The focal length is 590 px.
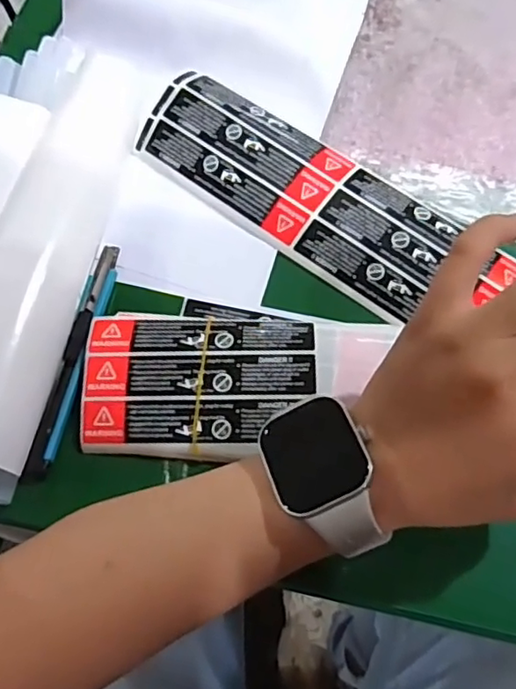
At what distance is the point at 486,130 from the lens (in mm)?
372

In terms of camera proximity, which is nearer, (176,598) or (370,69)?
(176,598)

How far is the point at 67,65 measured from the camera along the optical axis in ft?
1.306

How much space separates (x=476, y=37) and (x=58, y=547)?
40.2cm

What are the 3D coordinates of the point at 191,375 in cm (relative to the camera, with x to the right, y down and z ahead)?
(-3.5, 1.6, 30.5)

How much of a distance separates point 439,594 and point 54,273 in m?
0.261

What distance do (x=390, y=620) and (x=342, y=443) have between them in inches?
14.07

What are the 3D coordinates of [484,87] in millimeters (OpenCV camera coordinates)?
(141, -160, 381)

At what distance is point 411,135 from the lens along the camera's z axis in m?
0.375

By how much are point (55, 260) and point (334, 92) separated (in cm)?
20.8

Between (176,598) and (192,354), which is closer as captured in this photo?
(176,598)

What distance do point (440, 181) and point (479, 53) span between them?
10.0cm

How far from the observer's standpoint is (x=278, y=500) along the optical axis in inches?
9.20

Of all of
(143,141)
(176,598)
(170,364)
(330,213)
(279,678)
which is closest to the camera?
(176,598)

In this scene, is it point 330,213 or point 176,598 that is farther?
point 330,213

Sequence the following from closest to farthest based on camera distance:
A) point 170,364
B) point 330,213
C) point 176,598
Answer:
point 176,598, point 170,364, point 330,213

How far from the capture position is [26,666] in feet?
0.752

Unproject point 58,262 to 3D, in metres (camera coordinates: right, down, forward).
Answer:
(-0.116, -0.047, 0.340)

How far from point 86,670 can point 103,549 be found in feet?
0.160

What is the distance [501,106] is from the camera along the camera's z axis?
37.8cm

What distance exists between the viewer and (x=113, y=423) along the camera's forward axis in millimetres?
300

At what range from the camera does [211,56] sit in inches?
16.06

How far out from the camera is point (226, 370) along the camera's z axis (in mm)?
304
